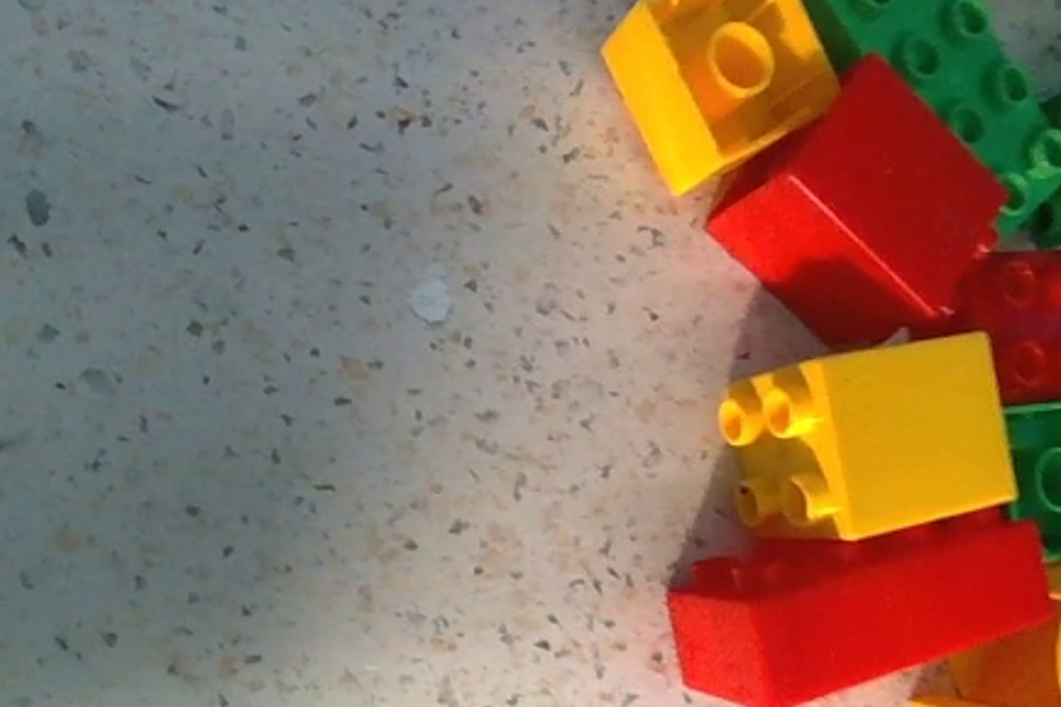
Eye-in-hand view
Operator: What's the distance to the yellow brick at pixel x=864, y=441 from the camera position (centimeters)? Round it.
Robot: 16 cm
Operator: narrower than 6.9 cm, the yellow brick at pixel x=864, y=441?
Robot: yep
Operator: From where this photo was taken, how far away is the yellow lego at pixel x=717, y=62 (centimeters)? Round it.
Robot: 17 cm
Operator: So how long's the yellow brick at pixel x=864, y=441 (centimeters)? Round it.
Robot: 5 cm
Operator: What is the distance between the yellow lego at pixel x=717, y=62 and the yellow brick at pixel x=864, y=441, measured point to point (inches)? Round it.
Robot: 3 in
